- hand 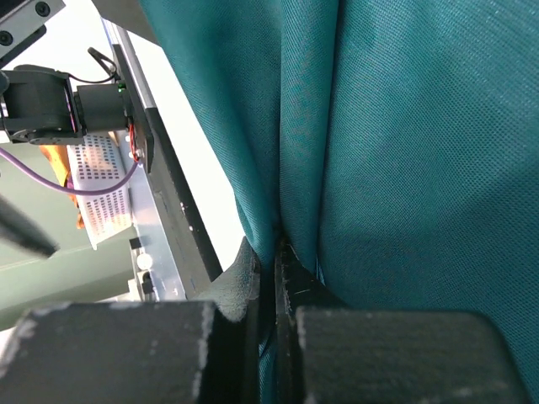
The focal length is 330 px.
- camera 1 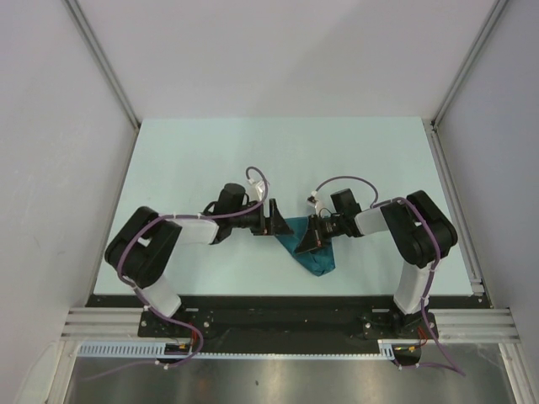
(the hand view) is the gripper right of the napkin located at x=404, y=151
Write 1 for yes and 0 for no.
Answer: 0
